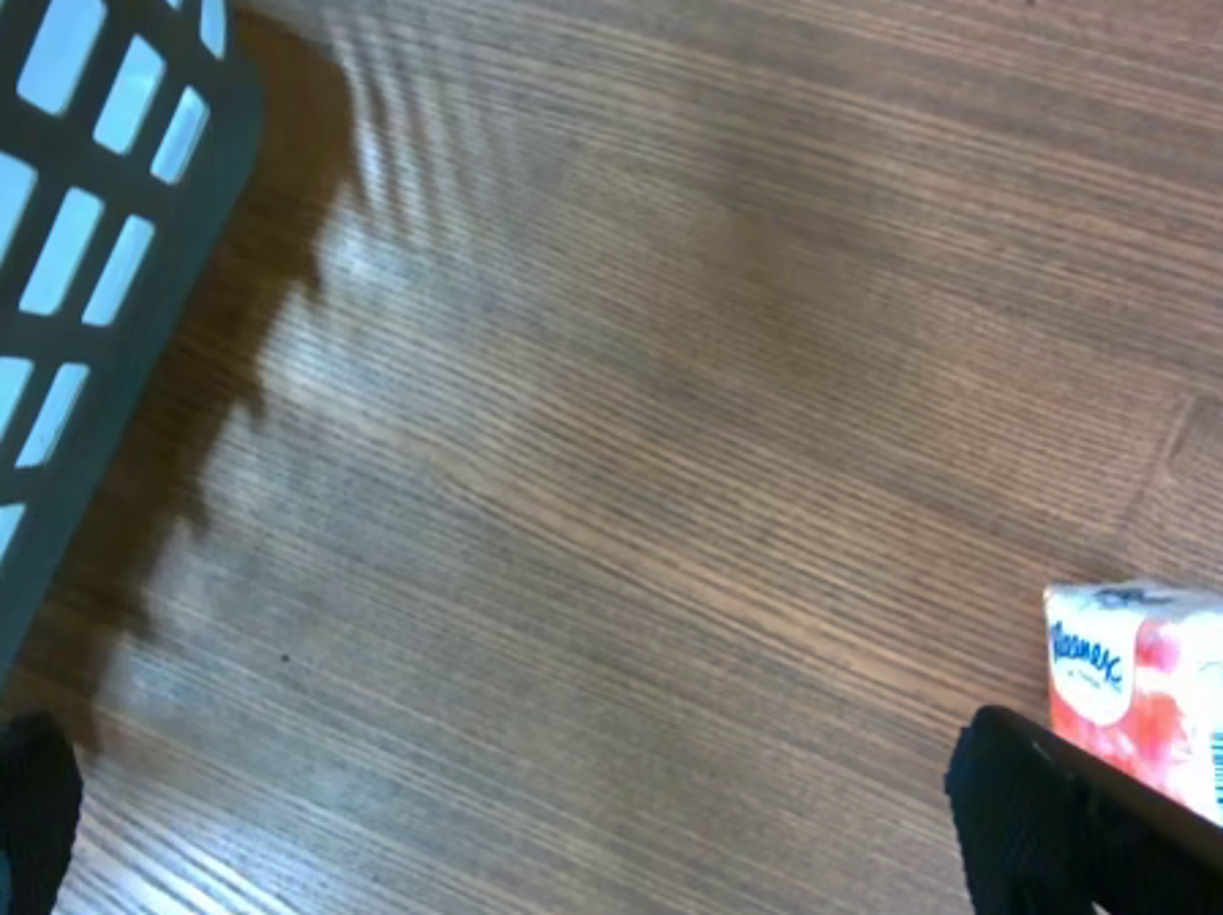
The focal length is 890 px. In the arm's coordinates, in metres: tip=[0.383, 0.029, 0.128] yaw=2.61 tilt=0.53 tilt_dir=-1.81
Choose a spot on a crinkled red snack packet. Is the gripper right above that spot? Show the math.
Crinkled red snack packet: pixel (1191, 673)
Where the gripper would land: (604, 603)
Offset right in the image: about 0.113 m
Offset up in the image: about -0.003 m
Image right, in the arm's axes = (cos(yaw), sin(yaw)) = (cos(2.61), sin(2.61)) = (-0.862, 0.507)
Image up, in the arm's axes = (-sin(yaw), cos(yaw)) = (-0.507, -0.862)
Move = offset right * image right + offset up * image up = 0.113 * (-0.862, 0.507) + (-0.003) * (-0.507, -0.862) = (-0.096, 0.060) m
New position = tip + move = (0.383, 0.029) + (-0.096, 0.060) = (0.287, 0.089) m
Distance to move = sqrt((-0.096)^2 + 0.060^2) = 0.113 m
Lined up (within 0.02 m)? 0.113 >= 0.02, so no
